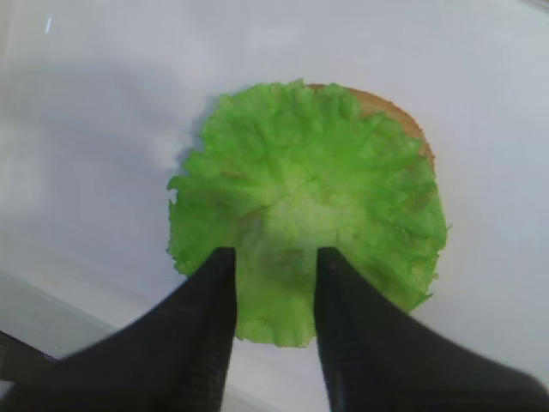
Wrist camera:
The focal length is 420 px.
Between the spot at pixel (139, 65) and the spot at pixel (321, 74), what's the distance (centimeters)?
Measured point to point, the spot at pixel (139, 65) and the spot at pixel (321, 74) are 8.6 centimeters apart.
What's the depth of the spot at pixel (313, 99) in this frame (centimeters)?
The spot at pixel (313, 99) sits 17.0 centimeters from the camera.
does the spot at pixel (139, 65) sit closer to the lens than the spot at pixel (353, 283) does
no
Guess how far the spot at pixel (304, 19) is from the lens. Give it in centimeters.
Looking through the camera, the spot at pixel (304, 19) is about 18.2 centimeters away.
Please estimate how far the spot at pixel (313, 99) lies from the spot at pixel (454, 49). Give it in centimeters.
Taking depth into account, the spot at pixel (313, 99) and the spot at pixel (454, 49) are 6.3 centimeters apart.
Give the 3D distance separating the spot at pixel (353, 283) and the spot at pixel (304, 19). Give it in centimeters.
The distance separating the spot at pixel (353, 283) and the spot at pixel (304, 19) is roughly 13.0 centimeters.
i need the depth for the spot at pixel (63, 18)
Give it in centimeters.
The spot at pixel (63, 18) lies at roughly 20.1 centimeters from the camera.
